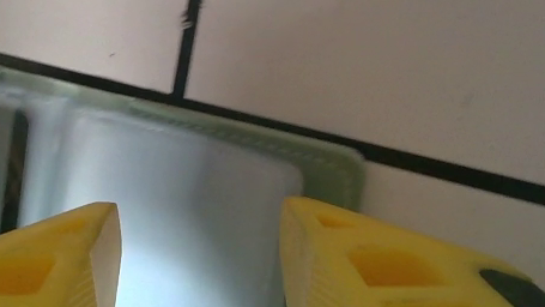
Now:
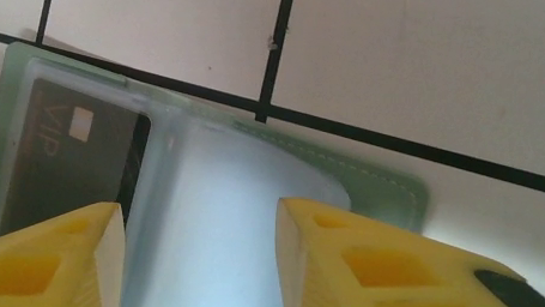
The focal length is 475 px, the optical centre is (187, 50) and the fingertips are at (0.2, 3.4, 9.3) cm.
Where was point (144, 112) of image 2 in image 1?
[22, 108]
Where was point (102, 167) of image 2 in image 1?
out of view
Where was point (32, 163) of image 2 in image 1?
out of view
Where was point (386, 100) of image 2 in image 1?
[323, 88]
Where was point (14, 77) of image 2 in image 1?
out of view
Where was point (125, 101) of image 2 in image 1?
out of view
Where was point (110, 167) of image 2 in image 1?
out of view
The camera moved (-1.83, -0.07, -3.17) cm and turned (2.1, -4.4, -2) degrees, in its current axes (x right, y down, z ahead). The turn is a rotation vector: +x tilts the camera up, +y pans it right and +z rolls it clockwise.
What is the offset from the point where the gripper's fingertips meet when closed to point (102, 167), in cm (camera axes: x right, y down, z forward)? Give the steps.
In image 1: out of view, so can't triangulate
Depth ≈ 16.5 cm
Right of the camera = (x - centre x) * depth / focal length = (102 - 187) * 16.5 / 475 = -3.0 cm
Down from the camera = (y - centre y) * depth / focal length = (167 - 50) * 16.5 / 475 = 4.1 cm
Offset = (right, down, depth) - fingertips = (-3.0, 4.1, 16.5) - (0.2, 3.4, 9.3) = (-3.2, 0.7, 7.2) cm
Would the fingertips close on that exact spot? no
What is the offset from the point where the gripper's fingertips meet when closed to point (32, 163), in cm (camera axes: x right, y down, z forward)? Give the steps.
In image 1: out of view, so can't triangulate
Depth ≈ 18.2 cm
Right of the camera = (x - centre x) * depth / focal length = (32 - 187) * 18.2 / 475 = -5.9 cm
Down from the camera = (y - centre y) * depth / focal length = (163 - 50) * 18.2 / 475 = 4.3 cm
Offset = (right, down, depth) - fingertips = (-5.9, 4.3, 18.2) - (0.2, 3.4, 9.3) = (-6.1, 0.9, 8.9) cm
Would the fingertips close on that exact spot? no
